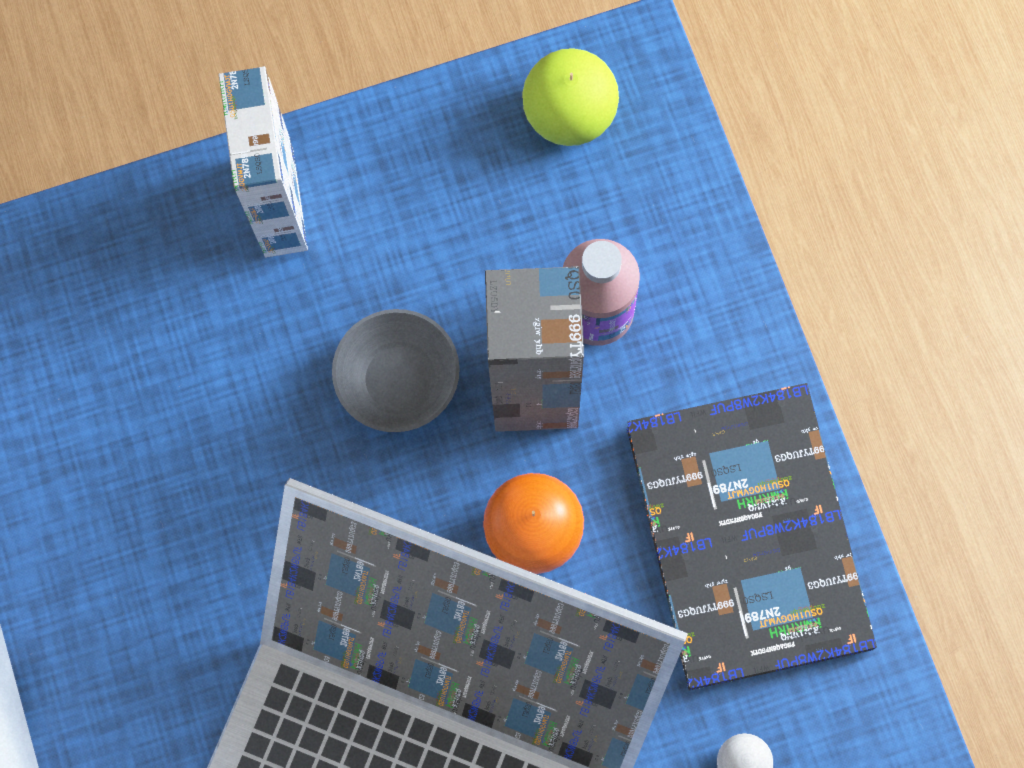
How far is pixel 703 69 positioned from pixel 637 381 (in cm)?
84.6

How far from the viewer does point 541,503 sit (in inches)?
57.12

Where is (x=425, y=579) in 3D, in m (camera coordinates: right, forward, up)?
(-0.063, 1.373, -0.142)

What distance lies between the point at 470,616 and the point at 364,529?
0.338 feet

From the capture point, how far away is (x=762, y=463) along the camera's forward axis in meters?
1.508

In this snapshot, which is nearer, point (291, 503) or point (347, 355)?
point (291, 503)

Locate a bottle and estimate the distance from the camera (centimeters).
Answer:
[605, 289], 145.2 centimeters

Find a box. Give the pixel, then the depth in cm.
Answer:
[534, 347], 133.0 cm

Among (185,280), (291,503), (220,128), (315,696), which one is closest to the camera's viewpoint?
(291,503)

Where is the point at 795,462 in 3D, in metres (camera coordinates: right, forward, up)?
(0.227, 1.508, -0.063)

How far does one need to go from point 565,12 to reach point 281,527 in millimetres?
1108

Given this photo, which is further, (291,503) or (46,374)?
(46,374)

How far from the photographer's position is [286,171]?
58.51 inches

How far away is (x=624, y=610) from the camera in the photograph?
1.334m

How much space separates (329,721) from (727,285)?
1.581ft

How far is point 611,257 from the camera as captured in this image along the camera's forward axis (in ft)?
4.712

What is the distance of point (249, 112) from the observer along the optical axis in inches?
56.44

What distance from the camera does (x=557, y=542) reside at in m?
1.451

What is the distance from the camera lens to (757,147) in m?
2.266
